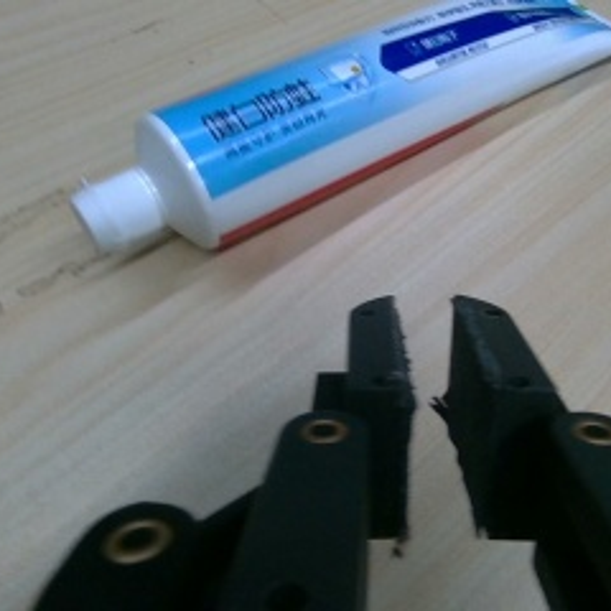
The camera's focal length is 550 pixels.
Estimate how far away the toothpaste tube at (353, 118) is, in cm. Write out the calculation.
Physical size ~ 3.8 cm
Endpoints: (321, 50), (378, 172)
Size in pixels = sqrt((378 - 321)**2 + (172 - 50)**2) = 135 px
Depth = focal length * physical size / size in pixels = 550 * 3.8 / 135 = 15.5 cm
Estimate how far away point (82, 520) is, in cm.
12.4
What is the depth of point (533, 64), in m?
0.19
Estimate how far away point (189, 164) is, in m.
0.13
